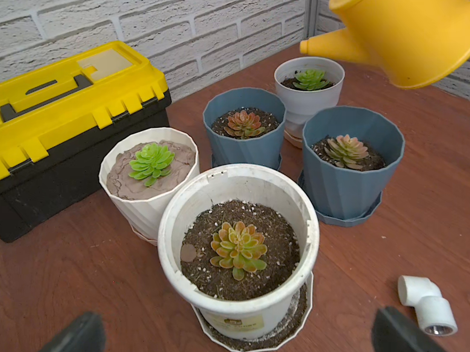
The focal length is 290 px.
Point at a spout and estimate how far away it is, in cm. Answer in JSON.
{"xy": [336, 46], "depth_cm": 30.5}
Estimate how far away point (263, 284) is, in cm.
30.1
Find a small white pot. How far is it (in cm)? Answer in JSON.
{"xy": [142, 213], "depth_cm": 37.5}
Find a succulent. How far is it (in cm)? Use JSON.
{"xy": [236, 242], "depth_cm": 31.1}
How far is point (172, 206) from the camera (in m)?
0.323
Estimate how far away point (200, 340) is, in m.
0.356
